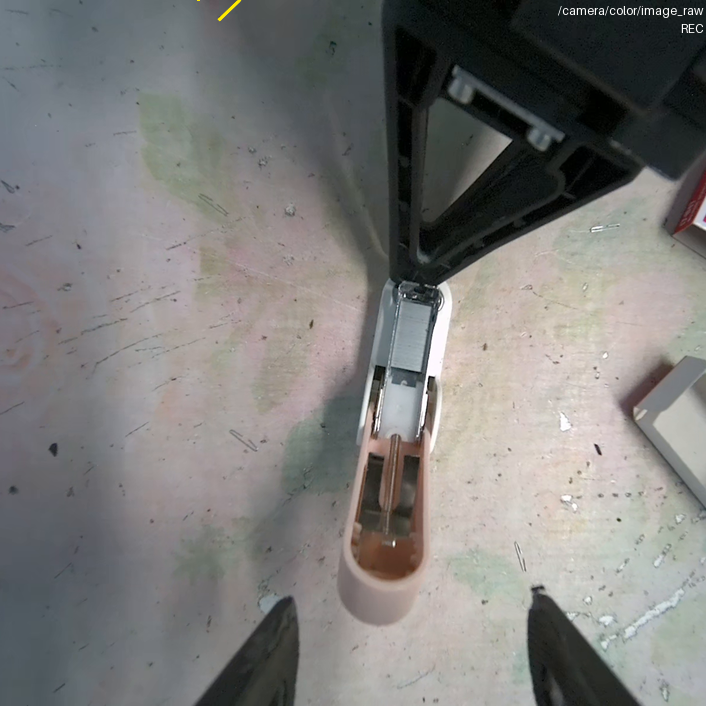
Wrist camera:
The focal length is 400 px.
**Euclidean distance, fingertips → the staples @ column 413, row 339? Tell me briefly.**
Around 0.083 meters to the staples @ column 413, row 339.

